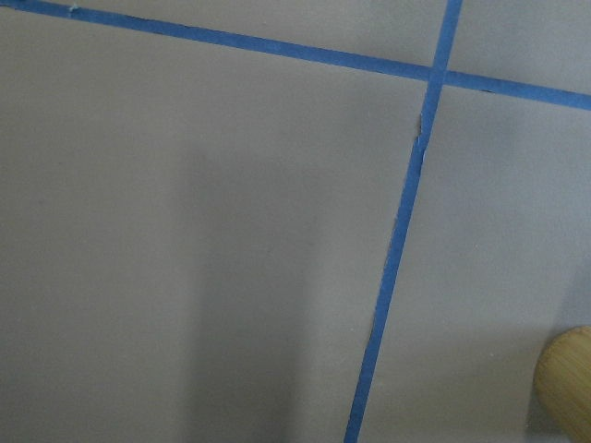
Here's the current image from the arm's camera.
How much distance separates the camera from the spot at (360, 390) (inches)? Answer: It's roughly 12.9 in from the lens.
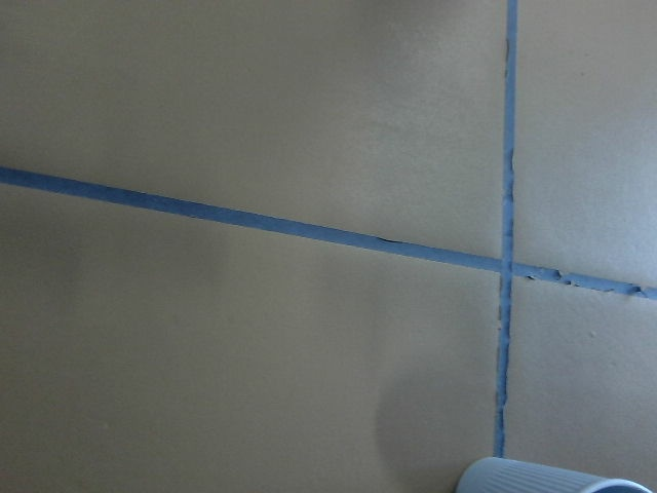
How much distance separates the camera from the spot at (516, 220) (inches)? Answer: It's roughly 14.3 in from the lens.
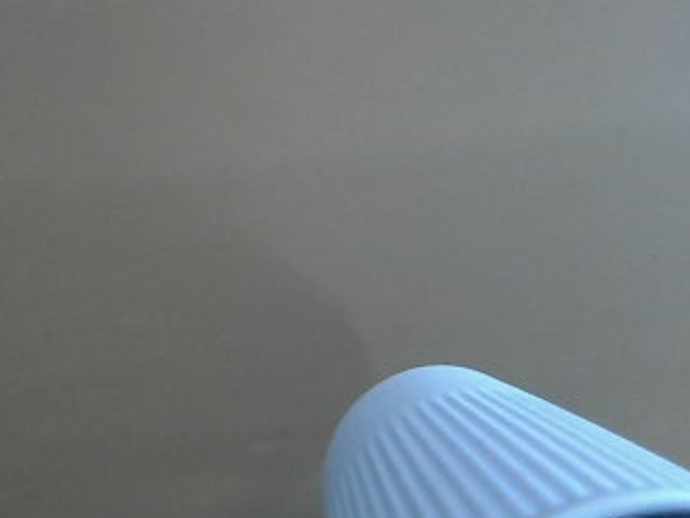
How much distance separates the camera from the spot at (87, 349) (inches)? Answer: It's roughly 11.2 in from the lens.
